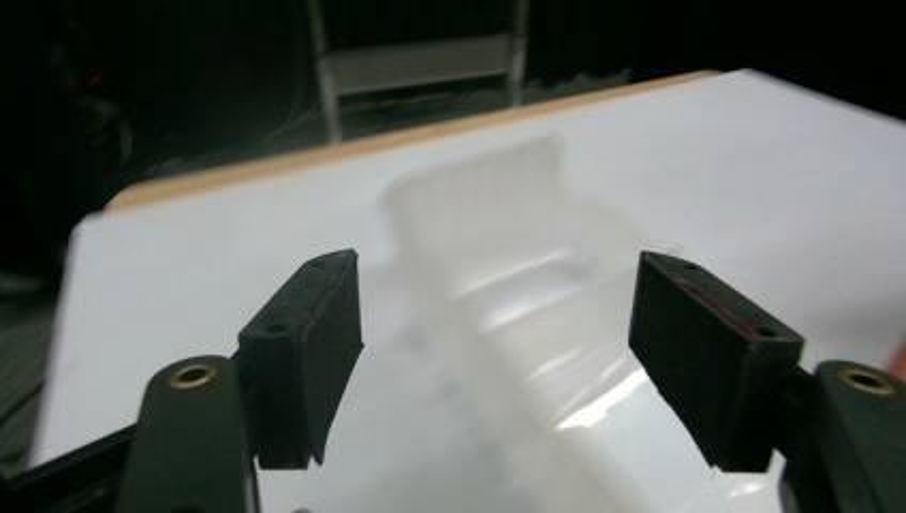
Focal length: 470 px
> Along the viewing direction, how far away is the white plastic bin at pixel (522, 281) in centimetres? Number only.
31.2
